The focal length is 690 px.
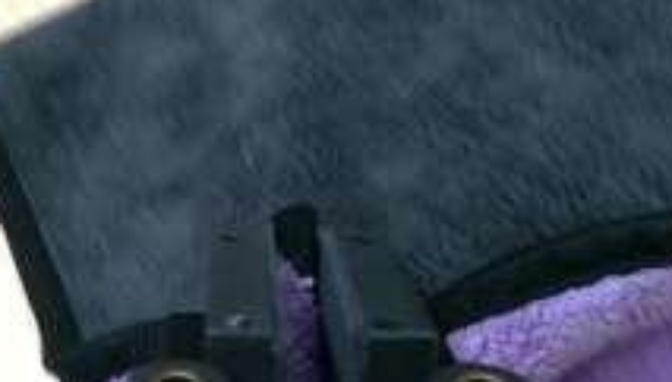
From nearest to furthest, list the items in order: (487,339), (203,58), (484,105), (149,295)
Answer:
(487,339) → (149,295) → (484,105) → (203,58)

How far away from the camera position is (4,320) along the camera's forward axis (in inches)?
6.30

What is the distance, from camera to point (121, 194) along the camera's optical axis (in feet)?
0.58

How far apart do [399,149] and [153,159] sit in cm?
6.5

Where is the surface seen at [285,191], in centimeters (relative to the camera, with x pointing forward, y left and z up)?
(16.8, 1.3, 0.0)

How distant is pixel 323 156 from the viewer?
0.17 metres

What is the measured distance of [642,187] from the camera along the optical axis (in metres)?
0.16

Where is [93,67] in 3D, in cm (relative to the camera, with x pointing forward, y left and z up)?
(20.3, 7.4, 3.8)

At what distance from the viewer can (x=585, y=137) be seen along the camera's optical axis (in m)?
0.17

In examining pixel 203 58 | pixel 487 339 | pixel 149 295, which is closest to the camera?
pixel 487 339

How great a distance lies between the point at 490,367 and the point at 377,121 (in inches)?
4.20

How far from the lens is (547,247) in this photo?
131 mm

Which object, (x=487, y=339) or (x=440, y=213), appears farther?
(x=440, y=213)

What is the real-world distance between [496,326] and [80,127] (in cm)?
13.0

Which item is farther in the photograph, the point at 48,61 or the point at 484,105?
the point at 48,61

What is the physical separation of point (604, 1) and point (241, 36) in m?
0.10

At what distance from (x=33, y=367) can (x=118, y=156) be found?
61 millimetres

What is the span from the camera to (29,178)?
7.16 inches

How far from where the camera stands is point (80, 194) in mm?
177

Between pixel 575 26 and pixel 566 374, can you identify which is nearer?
pixel 566 374

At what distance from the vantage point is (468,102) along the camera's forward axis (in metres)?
0.18

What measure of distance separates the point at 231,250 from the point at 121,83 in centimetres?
12.0

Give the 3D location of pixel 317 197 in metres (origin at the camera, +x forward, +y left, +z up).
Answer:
(0.166, 0.005, -0.002)
